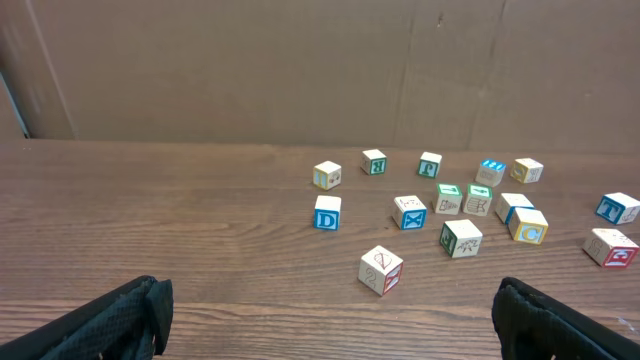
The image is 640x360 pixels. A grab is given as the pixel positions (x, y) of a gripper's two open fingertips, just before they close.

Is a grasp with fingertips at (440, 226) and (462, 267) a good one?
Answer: Yes

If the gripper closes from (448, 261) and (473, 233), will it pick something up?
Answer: Yes

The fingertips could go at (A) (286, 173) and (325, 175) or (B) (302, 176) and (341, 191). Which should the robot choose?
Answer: B

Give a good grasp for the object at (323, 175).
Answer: [[306, 179], [347, 181]]

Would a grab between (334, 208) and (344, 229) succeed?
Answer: Yes

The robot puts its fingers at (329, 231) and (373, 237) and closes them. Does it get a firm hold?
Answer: No

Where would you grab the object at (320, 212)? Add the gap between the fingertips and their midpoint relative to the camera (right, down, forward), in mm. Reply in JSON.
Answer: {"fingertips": [[308, 215], [348, 220]], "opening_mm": 52, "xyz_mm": [9, 47, 411]}

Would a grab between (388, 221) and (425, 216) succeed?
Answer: Yes

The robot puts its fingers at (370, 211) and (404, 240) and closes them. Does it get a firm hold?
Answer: No

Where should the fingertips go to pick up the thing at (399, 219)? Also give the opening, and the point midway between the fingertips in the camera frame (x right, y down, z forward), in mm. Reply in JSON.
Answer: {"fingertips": [[380, 214], [435, 222]], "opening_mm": 69, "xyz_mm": [110, 48, 414]}

